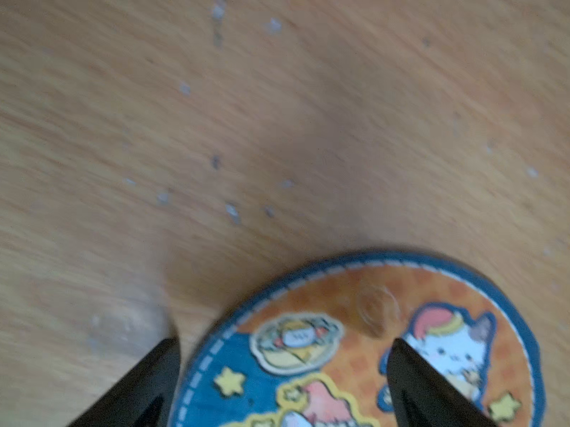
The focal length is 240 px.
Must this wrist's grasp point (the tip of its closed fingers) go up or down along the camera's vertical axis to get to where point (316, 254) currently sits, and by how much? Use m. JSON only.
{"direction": "up", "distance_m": 0.035}

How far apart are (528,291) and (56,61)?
0.21 metres

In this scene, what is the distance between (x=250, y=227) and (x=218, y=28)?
0.215 ft

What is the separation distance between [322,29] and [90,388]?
0.16 m

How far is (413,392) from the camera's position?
0.259ft

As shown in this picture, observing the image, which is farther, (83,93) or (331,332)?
(331,332)

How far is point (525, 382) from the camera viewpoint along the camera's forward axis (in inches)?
4.86

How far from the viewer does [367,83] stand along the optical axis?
3.52 inches

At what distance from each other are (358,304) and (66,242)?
11.5 centimetres

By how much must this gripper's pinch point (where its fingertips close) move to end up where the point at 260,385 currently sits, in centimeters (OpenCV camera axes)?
(-0.6, 1.7, 0.5)

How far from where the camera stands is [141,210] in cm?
8.5

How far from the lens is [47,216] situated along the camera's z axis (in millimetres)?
81

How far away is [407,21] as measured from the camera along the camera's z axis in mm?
88

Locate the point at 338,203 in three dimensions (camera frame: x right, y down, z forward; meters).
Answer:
(0.021, -0.004, 0.096)

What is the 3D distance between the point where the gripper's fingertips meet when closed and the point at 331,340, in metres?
0.03

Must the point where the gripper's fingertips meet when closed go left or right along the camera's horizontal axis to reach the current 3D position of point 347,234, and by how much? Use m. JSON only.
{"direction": "right", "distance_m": 0.030}

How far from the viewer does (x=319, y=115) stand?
8.9 centimetres

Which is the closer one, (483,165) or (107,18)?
(107,18)

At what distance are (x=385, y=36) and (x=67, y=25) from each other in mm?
107

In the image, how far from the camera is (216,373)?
9.6cm

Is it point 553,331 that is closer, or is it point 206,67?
point 206,67

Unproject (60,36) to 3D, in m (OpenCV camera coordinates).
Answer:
(-0.072, -0.053, 0.073)

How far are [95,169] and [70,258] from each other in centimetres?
3.3

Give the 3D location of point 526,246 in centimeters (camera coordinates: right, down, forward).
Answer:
(10.6, 1.4, 11.0)

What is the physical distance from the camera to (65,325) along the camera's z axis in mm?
88
